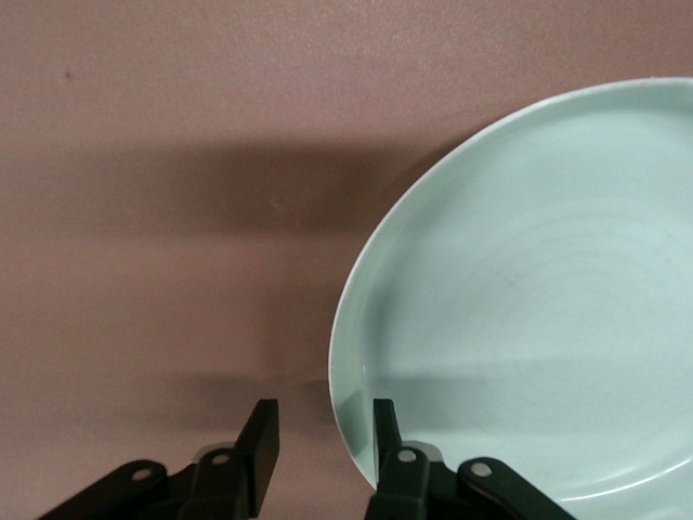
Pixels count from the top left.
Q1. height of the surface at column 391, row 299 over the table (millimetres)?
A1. Roughly 0 mm.

